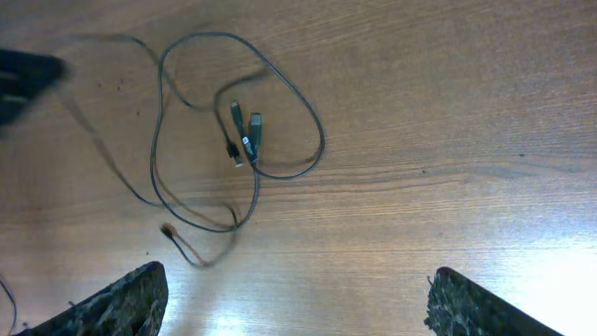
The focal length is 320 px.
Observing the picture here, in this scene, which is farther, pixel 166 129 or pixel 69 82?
pixel 69 82

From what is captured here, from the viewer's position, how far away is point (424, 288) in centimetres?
36.4

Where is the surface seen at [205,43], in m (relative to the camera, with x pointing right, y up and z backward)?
(-0.124, 0.166, -0.426)

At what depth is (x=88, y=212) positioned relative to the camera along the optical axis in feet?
1.761

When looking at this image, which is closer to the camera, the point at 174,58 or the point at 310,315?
the point at 310,315

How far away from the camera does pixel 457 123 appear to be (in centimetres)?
33.3

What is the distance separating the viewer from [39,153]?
56.4 cm

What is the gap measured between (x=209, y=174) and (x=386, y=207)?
0.240 m

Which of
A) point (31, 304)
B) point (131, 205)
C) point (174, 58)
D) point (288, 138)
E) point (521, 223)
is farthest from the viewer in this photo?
point (31, 304)

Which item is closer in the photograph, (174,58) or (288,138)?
(288,138)

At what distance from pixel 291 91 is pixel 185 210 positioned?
23.1 centimetres

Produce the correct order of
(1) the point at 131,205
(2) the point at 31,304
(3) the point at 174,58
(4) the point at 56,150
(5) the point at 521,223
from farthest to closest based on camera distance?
(2) the point at 31,304 > (4) the point at 56,150 > (1) the point at 131,205 > (3) the point at 174,58 > (5) the point at 521,223

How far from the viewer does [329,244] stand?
0.397 metres

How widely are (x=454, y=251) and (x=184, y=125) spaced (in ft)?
1.234

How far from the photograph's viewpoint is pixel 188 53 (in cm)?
43.7

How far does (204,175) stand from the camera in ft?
1.473

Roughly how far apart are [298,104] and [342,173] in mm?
98

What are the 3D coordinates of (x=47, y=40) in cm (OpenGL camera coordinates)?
(-41.3, 21.0, -52.7)

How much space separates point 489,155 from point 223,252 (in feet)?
1.155

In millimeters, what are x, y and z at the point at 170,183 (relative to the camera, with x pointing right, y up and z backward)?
(-187, -22, -471)

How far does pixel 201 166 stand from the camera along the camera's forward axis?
1.474 feet

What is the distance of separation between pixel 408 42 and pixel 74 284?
65.5 cm

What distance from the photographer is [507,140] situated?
0.320 m
